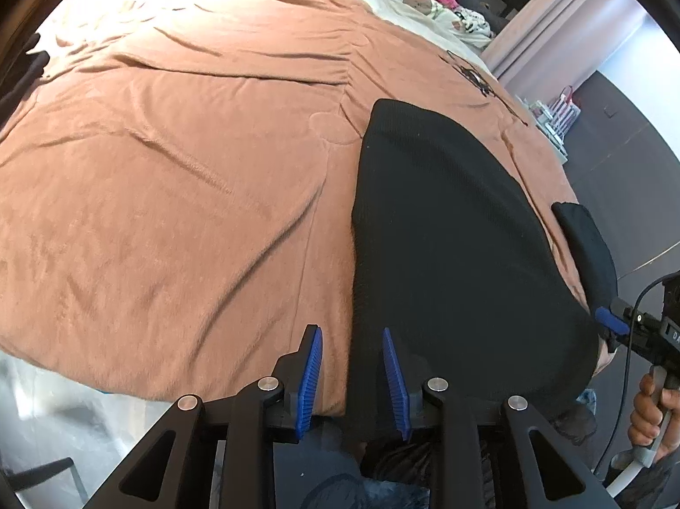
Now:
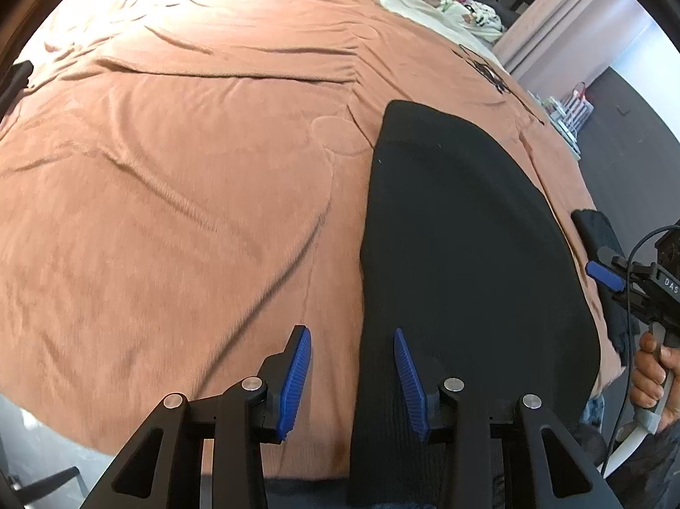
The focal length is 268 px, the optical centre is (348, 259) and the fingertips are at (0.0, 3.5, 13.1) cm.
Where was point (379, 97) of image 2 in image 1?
[368, 97]
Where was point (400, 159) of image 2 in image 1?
[387, 148]
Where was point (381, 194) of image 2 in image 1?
[370, 173]
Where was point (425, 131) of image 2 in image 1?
[406, 124]
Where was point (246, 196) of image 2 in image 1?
[257, 170]
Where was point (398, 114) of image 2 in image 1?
[384, 110]
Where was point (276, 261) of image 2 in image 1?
[282, 218]
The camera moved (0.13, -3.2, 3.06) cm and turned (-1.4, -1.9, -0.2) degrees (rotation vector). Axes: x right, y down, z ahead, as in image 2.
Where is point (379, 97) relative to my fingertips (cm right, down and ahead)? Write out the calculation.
Same point in image 1: (368, 97)
Lens distortion: too large to triangulate
Depth: about 26.3 cm
Right of the camera: about 3.5 cm
Down from the camera: about -18.4 cm
Offset = (right, down, depth) - fingertips = (3.5, -18.4, 26.3) - (0.0, 3.5, 13.1) = (3.5, -21.9, 13.2) cm
Would the fingertips close on that exact spot? no
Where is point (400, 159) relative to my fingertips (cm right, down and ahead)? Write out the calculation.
Same point in image 1: (387, 148)
Lens distortion: too large to triangulate
Depth: about 18.7 cm
Right of the camera: about 3.9 cm
Down from the camera: about -7.5 cm
Offset = (right, down, depth) - fingertips = (3.9, -7.5, 18.7) - (0.0, 3.5, 13.1) = (3.9, -11.0, 5.6) cm
Would the fingertips close on that exact spot? no
